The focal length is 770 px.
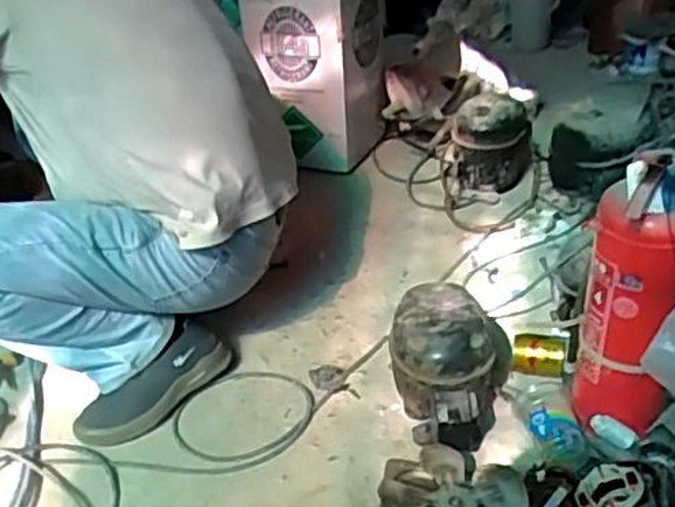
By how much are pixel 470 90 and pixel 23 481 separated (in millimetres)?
1261

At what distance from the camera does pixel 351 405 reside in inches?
47.36

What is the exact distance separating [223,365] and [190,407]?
97 millimetres

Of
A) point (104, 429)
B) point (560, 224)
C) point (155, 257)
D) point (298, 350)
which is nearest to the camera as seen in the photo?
point (155, 257)

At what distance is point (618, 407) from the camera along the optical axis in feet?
3.530

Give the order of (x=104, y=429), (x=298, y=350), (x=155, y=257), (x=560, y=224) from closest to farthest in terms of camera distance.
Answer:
(x=155, y=257) → (x=104, y=429) → (x=298, y=350) → (x=560, y=224)

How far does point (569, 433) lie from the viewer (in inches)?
41.91

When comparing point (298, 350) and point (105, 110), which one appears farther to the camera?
point (298, 350)

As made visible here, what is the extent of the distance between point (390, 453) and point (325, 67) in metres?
0.877

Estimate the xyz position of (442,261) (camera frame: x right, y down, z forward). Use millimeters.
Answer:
(205, 18, 1526)

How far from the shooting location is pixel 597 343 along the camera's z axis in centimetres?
104.2

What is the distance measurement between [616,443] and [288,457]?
1.517 ft

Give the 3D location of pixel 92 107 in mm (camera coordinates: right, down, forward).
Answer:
(-347, -205, 1084)

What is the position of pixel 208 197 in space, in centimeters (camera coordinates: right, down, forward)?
(-17.5, -7.5, 103.7)

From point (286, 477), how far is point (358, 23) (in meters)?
1.024

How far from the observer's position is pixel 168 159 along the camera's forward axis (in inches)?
41.49

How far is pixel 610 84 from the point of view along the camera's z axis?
2.092m

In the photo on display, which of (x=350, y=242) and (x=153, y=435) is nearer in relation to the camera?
(x=153, y=435)

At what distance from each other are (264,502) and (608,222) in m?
0.583

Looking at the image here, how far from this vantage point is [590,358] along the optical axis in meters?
1.061

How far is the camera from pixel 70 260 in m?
1.024

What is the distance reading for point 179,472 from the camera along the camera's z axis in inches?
43.40
